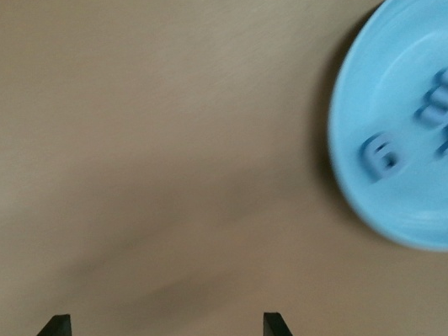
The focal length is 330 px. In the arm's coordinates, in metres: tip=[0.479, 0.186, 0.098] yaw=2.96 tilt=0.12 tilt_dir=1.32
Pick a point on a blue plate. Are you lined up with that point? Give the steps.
Blue plate: at (393, 102)
Spot straight below the gripper: (175, 245)
Error right in the image ≈ 0.162 m
Error up in the image ≈ 0.110 m
Image right, in the arm's axes = (cos(yaw), sin(yaw)) = (cos(2.96), sin(2.96)) = (-0.984, 0.181)
Image up, in the arm's axes = (-sin(yaw), cos(yaw)) = (-0.181, -0.984)
Move = error right × image right + error up × image up = 0.162 × (-0.984, 0.181) + 0.110 × (-0.181, -0.984) = (-0.179, -0.079) m
New position = tip + move = (0.479, 0.186) + (-0.179, -0.079) = (0.300, 0.107) m
Length of the move = √((-0.179)² + (-0.079)²) = 0.196 m
Lined up (within 0.02 m)? 0.196 ≥ 0.02, so no
